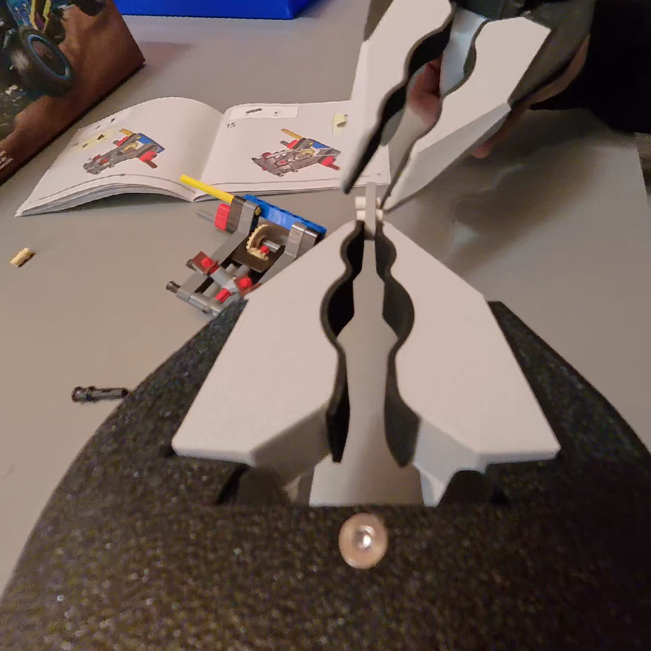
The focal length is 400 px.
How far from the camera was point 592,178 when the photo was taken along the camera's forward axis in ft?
0.71

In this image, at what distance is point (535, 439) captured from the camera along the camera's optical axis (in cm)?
6.6

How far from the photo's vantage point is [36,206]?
0.29 meters

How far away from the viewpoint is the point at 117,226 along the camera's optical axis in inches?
10.74

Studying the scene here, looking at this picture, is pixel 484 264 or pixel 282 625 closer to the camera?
pixel 282 625

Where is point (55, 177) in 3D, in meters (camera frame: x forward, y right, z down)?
(0.299, -0.195, -0.111)

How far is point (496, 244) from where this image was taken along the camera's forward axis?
209 mm

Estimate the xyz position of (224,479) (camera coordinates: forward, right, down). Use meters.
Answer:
(0.067, -0.015, 0.022)

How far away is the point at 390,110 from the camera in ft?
0.50

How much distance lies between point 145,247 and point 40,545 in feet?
0.74

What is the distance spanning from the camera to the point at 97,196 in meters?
0.27

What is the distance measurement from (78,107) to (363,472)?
1.256 ft

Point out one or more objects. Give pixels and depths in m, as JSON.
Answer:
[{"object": "grey table", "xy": [533, 281], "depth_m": 0.193}, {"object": "open instruction booklet", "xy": [211, 149], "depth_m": 0.297}, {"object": "partly built model", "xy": [247, 256], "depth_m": 0.221}]

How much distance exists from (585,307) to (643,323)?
0.03 meters

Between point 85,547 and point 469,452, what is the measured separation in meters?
0.06

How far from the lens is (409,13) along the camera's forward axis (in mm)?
147
